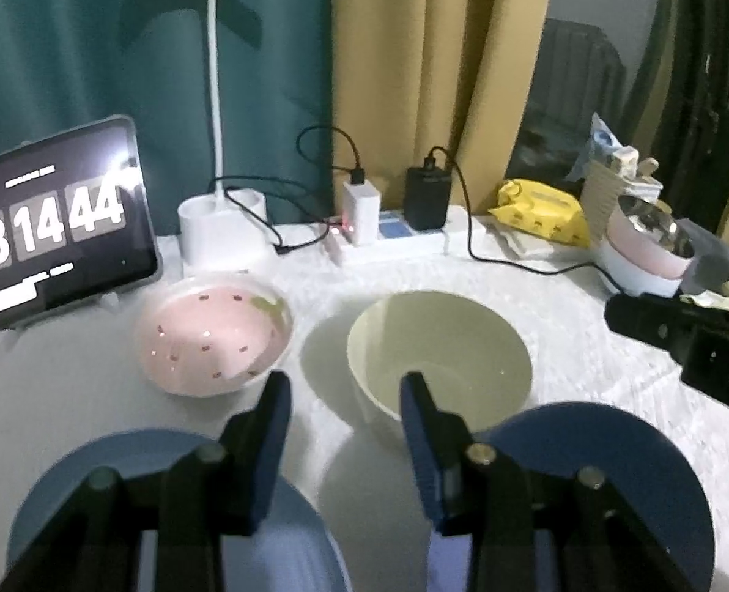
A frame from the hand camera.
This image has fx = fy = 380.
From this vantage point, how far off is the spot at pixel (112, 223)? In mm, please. 308
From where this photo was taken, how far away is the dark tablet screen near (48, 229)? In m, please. 0.269
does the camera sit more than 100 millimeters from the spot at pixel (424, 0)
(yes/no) yes
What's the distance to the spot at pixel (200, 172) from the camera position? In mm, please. 360
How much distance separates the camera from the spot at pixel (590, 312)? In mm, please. 368
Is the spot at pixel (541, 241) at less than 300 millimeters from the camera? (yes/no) no
